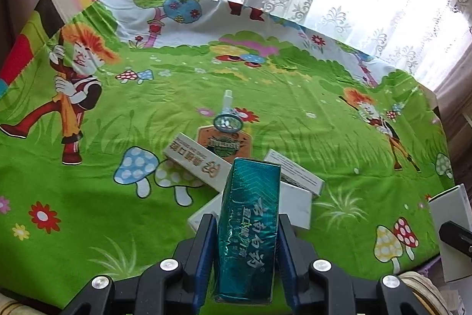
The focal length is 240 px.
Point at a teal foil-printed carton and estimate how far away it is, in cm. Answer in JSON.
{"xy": [249, 231], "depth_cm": 9.8}
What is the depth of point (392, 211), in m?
0.31
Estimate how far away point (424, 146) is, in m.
0.44
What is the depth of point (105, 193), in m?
0.21
